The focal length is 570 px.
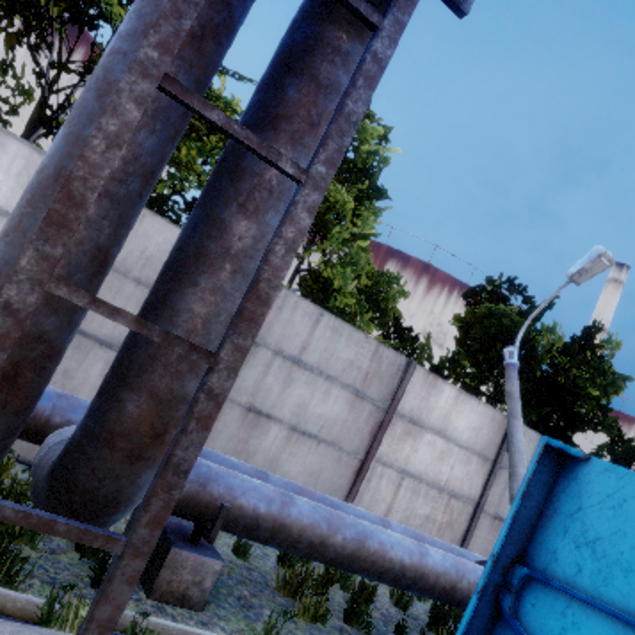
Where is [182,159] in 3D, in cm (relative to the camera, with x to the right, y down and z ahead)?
(-255, -299, 1085)

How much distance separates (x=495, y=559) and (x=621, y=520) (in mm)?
1264

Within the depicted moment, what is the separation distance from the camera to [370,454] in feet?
31.7

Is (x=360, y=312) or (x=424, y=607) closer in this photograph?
(x=424, y=607)

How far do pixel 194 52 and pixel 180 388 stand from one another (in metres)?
1.95

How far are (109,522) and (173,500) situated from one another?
91 centimetres

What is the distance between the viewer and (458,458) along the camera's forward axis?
421 inches

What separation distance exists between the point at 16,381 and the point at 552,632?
174 inches

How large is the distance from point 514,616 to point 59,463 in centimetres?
409

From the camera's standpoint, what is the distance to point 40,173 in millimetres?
3109

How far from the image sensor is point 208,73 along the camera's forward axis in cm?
346

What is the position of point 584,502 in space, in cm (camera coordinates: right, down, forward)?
(232, 161, 487)

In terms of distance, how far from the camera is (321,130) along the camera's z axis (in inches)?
146

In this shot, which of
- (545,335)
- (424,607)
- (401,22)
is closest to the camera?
(401,22)

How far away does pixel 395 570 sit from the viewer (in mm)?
6437

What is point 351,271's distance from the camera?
15767 mm

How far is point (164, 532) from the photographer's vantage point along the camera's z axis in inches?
220

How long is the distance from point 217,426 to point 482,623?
15.2 ft

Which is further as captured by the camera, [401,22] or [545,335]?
[545,335]

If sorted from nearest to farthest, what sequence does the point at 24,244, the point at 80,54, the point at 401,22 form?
the point at 24,244 < the point at 401,22 < the point at 80,54

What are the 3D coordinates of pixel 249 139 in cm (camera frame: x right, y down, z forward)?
(-34, -91, 294)

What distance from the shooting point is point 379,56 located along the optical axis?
128 inches

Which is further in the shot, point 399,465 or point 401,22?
point 399,465
